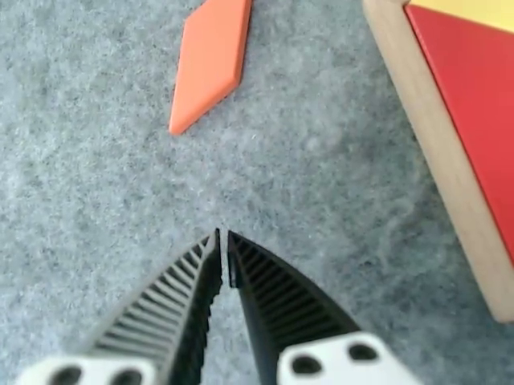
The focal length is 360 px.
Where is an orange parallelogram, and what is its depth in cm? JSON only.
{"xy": [210, 60], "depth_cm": 14.3}
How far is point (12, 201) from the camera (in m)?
0.18
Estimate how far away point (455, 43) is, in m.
0.12
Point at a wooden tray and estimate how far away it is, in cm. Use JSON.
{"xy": [422, 129], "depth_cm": 12.1}
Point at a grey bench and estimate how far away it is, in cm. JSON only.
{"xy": [321, 160], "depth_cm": 13.7}
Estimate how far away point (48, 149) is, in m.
0.17
